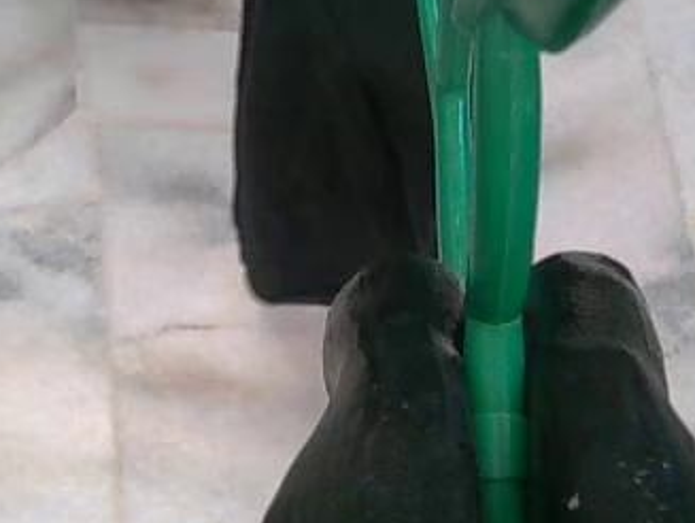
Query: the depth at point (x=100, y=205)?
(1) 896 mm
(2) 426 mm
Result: 1
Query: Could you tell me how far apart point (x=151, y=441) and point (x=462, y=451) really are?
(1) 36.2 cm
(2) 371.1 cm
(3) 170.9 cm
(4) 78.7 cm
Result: 4
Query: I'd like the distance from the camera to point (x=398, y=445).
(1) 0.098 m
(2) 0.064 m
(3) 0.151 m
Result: 2
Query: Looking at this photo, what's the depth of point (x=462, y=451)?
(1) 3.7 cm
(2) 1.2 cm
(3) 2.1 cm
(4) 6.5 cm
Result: 4
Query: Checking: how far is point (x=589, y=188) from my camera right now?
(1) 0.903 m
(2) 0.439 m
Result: 1
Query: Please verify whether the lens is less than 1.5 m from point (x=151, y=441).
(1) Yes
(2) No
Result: 1
